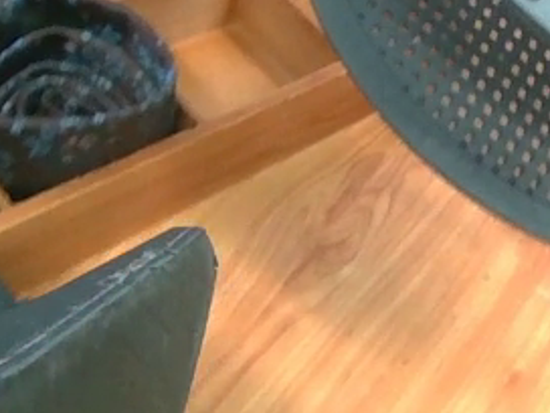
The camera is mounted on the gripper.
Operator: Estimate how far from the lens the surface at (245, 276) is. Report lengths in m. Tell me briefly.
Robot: Somewhere near 0.395 metres.
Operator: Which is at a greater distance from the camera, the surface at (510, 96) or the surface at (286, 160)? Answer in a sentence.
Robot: My answer is the surface at (286, 160).
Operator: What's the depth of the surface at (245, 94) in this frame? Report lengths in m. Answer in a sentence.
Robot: I'd estimate 0.455 metres.
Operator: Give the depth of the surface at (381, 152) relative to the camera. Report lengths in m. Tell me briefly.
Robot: About 0.450 metres.
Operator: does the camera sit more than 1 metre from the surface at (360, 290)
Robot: no
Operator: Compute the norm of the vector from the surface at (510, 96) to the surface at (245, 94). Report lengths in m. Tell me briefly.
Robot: approx 0.265 metres
